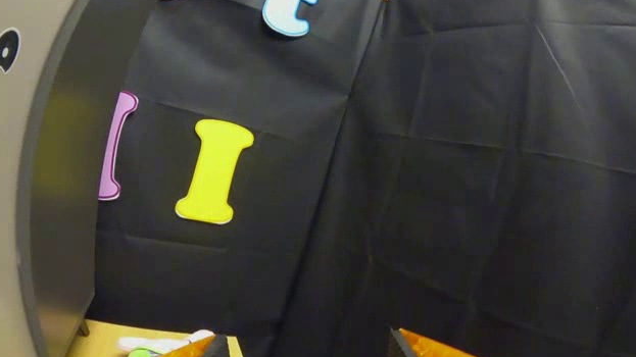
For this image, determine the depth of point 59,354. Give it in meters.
Approx. 0.307 m.
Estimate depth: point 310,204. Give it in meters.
Approx. 1.044 m.
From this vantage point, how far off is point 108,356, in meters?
Approx. 0.481 m.
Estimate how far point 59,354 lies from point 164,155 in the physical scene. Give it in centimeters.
Approx. 59.9 cm.
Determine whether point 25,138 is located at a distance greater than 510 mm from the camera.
No.
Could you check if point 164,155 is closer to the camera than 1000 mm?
Yes.
